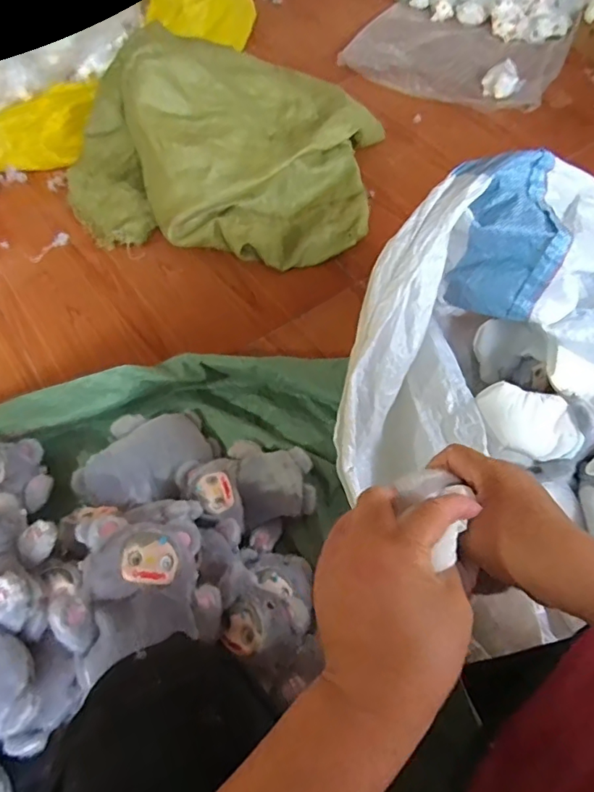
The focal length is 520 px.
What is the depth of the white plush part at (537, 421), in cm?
71.7
